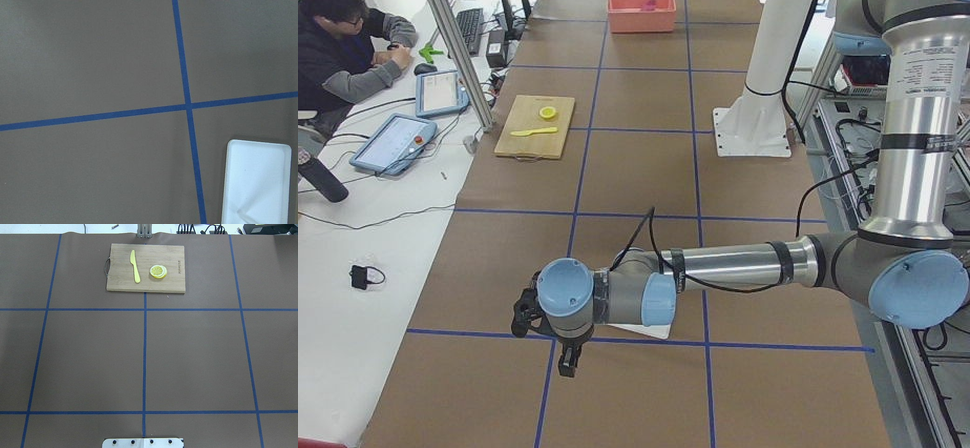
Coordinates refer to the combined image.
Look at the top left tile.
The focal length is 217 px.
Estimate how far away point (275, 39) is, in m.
0.383
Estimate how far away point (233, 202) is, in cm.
35.6
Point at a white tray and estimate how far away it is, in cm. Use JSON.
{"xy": [256, 182], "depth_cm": 36.0}
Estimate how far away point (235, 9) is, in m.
0.385
